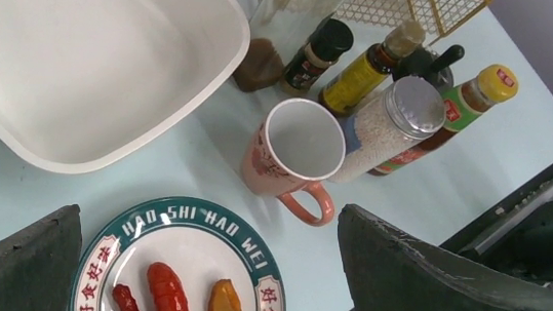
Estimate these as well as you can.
The yellow-capped bottle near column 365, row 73 and the spice jar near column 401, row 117: which one is farther from the gripper's fingertips?
Answer: the yellow-capped bottle
Based on the image, should the gripper go right or left to line up with the green-rimmed plate near column 182, row 232?
Answer: left
Relative to the red sausage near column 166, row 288, is the spice jar on the left or the right in the image?
Answer: right
